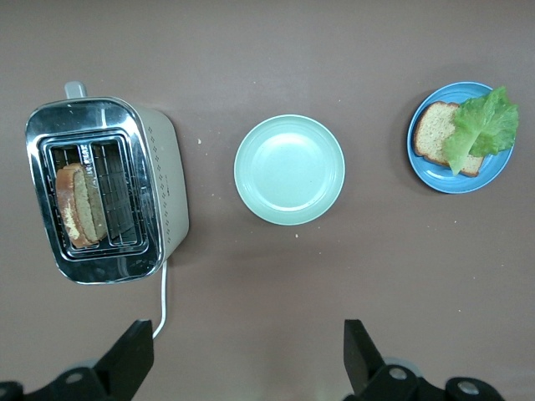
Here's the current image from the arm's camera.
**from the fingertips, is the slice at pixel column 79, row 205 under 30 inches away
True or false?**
True.

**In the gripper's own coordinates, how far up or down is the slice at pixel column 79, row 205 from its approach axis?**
Up by 1.6 inches.

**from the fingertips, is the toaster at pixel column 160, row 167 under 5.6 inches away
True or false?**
False.

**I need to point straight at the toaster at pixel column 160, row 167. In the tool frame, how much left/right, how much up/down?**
Left by 5.8 inches / up by 3.5 inches.

